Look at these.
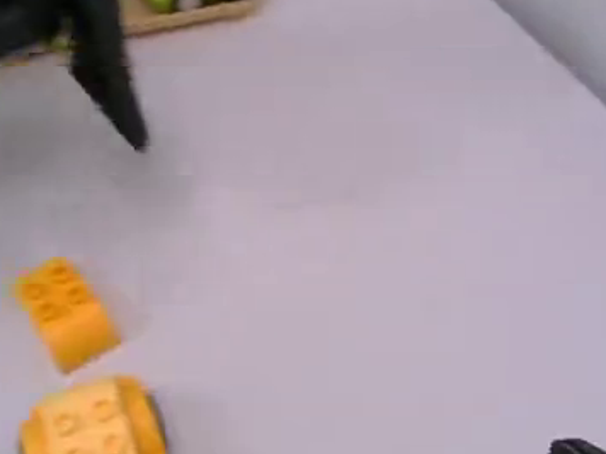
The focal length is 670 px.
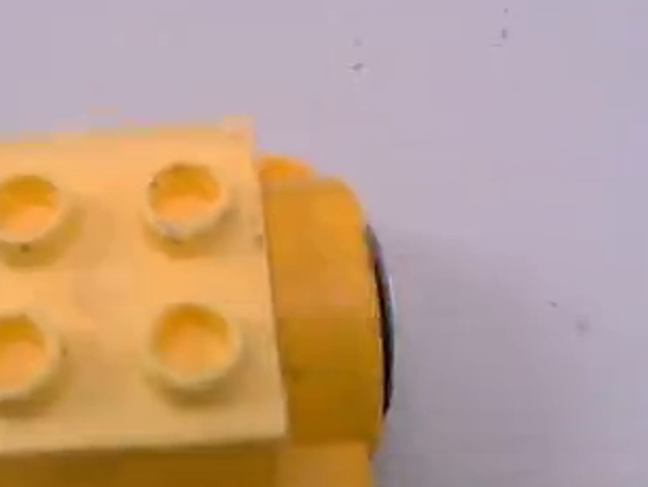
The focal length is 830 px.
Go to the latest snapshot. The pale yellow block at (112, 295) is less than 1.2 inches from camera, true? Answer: no
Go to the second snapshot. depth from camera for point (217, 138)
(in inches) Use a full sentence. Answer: The picture puts point (217, 138) at a depth of 3.4 inches.
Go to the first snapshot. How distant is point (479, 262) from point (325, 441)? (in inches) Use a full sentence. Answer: A string stretched from point (325, 441) to point (479, 262) would measure 5.5 inches.
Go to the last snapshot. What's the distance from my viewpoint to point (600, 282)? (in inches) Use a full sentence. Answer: The estimated depth of point (600, 282) from the camera is 5.1 inches.
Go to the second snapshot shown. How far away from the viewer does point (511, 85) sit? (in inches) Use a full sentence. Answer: The distance from the camera to point (511, 85) is 5.9 inches.
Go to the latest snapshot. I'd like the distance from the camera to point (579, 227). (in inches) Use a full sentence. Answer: The distance between the camera and point (579, 227) comes out to 5.3 inches.
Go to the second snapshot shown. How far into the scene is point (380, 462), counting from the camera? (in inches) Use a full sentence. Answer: By my estimate, point (380, 462) is 4.3 inches from the camera.
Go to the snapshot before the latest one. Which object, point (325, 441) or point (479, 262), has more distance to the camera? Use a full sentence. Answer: Between point (325, 441) and point (479, 262), the one lying at greater depth is point (479, 262).
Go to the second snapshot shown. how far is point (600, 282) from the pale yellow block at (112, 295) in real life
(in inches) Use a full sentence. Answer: distance from the pale yellow block at (112, 295) to point (600, 282) is roughly 3.1 inches
